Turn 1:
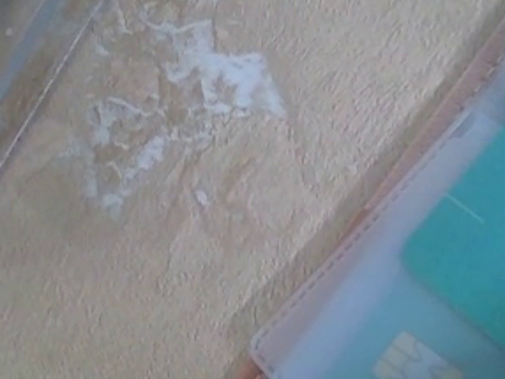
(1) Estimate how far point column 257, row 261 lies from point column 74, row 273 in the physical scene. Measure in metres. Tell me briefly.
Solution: roughly 0.035 meters
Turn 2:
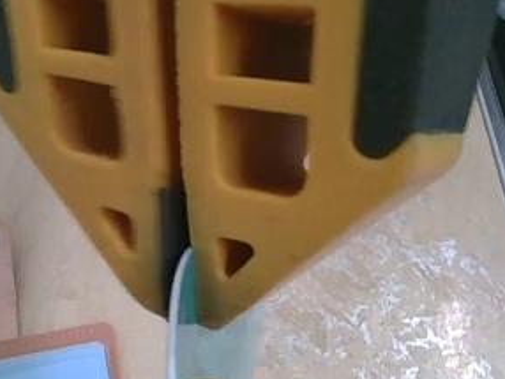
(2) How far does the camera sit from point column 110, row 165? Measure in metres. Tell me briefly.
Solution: 0.083 meters from the camera.
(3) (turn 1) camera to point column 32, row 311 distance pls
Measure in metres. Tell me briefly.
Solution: Approximately 0.129 meters.
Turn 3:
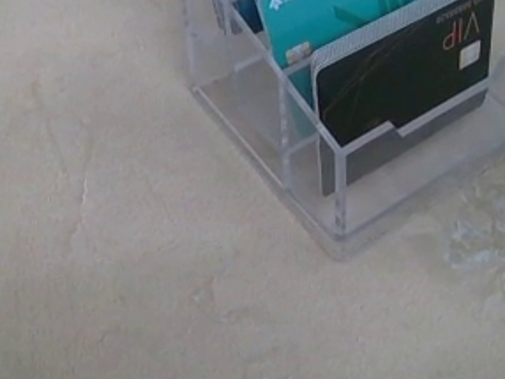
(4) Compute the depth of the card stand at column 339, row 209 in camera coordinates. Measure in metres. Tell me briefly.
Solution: Its depth is about 0.239 meters.
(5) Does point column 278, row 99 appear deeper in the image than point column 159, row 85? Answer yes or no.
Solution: No
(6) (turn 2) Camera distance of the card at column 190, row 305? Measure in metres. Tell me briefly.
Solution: The camera is 0.086 meters from the card at column 190, row 305.
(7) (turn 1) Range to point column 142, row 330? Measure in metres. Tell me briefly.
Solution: 0.124 meters from the camera.
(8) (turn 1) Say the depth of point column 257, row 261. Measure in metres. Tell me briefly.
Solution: That's 0.122 meters.
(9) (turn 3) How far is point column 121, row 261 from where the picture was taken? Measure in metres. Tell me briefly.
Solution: Maybe 0.243 meters.
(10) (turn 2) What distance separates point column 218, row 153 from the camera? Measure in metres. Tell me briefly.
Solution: Close to 0.076 meters.
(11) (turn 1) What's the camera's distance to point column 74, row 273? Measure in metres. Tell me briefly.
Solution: It's 0.129 meters away.
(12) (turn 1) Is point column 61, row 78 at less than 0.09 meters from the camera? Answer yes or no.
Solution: No
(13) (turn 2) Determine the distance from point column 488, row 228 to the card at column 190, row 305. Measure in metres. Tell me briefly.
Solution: Close to 0.279 meters.
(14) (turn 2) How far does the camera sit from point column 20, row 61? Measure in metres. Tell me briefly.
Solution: Its depth is about 0.081 meters.
